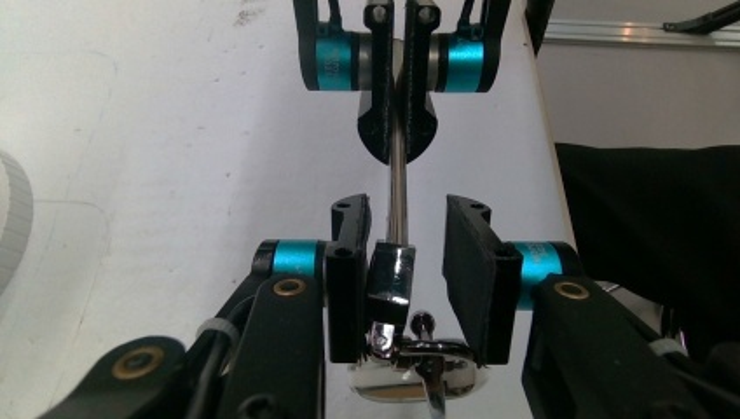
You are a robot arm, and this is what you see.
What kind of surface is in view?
A white tabletop with some marks
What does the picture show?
Two black robot grippers with teal bands work around a shiny metal rod with a hinged fitting, above a pale surface.
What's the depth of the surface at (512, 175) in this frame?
23 centimeters.
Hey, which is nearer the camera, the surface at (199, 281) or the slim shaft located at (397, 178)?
The slim shaft located at (397, 178).
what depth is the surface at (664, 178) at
31 centimeters.
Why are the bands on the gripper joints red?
The bands on the gripper joints are teal, not red.
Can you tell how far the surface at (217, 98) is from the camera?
26 centimeters.
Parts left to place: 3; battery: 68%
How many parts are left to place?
3 parts
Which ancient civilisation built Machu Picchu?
The Inca
